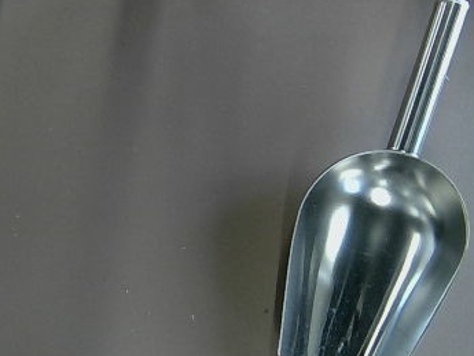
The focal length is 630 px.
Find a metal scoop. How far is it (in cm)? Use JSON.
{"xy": [381, 227], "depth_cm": 37.8}
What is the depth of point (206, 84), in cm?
41.0
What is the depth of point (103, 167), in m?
0.402
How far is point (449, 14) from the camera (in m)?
0.359
